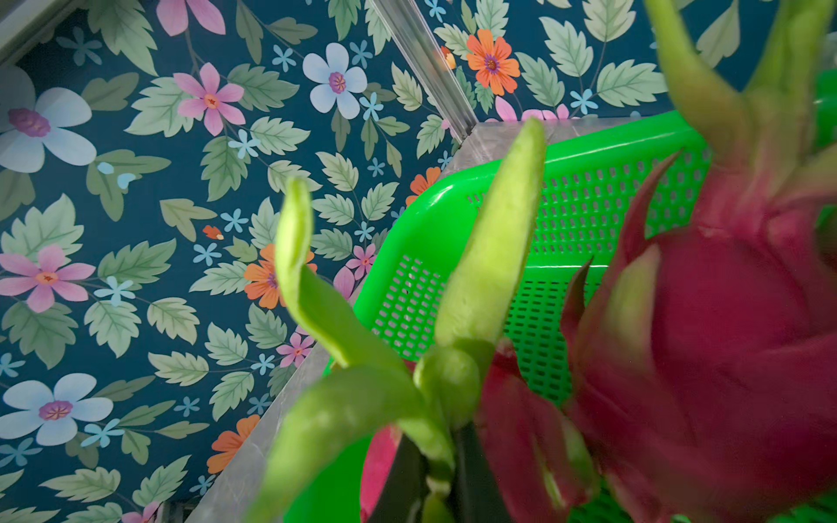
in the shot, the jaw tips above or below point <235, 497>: above
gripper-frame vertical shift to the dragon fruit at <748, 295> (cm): 3.9 up
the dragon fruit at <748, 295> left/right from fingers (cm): 9.2 to the right
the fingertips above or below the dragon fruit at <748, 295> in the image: below
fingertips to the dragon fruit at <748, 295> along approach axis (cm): 1.0
